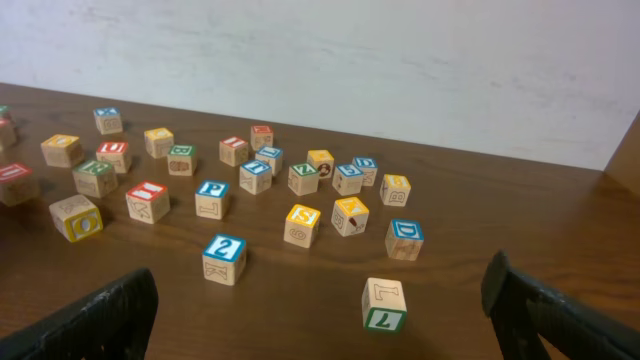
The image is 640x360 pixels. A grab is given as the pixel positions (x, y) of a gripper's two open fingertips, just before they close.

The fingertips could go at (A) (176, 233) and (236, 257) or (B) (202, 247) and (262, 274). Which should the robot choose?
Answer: B

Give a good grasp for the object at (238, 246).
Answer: [[198, 260], [253, 273]]

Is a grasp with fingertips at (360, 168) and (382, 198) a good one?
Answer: No

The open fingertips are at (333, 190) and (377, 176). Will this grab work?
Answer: Yes

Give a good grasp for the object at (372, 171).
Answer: [[332, 191], [377, 175]]

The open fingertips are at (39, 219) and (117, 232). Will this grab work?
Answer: Yes

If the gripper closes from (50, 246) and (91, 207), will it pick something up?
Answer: Yes

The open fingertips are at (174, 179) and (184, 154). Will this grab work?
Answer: Yes

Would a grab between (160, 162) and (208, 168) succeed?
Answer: Yes

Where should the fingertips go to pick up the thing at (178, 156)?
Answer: [[162, 168], [202, 163]]

